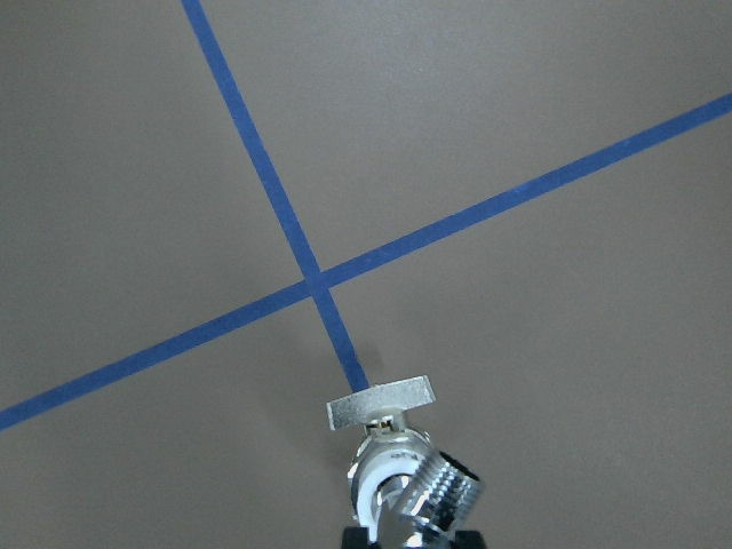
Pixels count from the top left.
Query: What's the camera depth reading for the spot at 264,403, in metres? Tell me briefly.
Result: From the viewpoint of this photo, the spot at 264,403 is 0.28 m away.
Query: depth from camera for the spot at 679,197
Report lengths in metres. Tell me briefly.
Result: The range from the camera to the spot at 679,197 is 0.29 m.
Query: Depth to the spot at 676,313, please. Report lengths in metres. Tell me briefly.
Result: From the lens, the spot at 676,313 is about 0.29 m away.
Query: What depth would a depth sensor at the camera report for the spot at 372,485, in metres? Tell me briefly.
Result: The estimated depth of the spot at 372,485 from the camera is 0.19 m.
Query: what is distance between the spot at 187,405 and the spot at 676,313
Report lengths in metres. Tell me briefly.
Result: The spot at 676,313 lies at a distance from the spot at 187,405 of about 0.27 m.
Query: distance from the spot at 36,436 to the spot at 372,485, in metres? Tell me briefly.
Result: The distance separating the spot at 36,436 and the spot at 372,485 is roughly 0.21 m.
